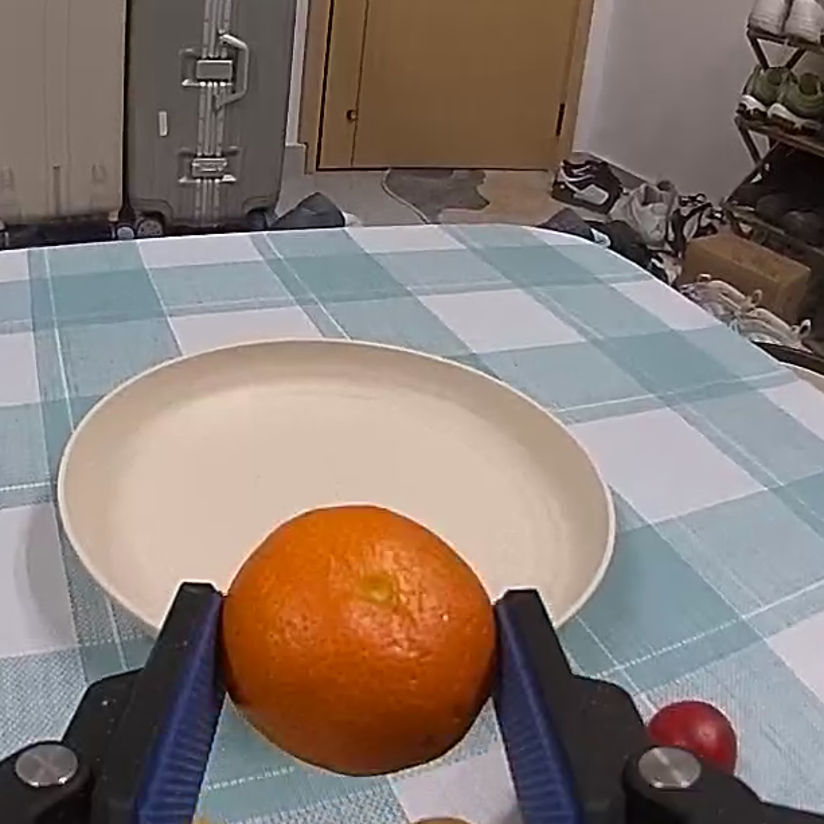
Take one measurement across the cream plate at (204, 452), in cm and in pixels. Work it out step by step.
True span ≈ 24.6 cm
Edge pixels: (58, 485), (601, 480)
Span in pixels = √((601 − 58)² + (485 − 480)²) = 543 px
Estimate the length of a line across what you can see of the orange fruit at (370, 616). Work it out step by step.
True span ≈ 3.8 cm
Edge pixels: (294, 755), (421, 526)
Span in pixels = √((421 − 294)² + (755 − 526)²) = 262 px
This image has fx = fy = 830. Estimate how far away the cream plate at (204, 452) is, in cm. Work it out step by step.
Depth = focal length × true span / span in pixels = 830 × 24.6 / 543 = 37.6 cm
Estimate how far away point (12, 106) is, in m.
1.808
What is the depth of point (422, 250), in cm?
70.0
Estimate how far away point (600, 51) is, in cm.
286.9
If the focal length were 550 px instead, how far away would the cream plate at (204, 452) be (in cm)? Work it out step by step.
Depth = focal length × true span / span in pixels = 550 × 24.6 / 543 = 24.9 cm
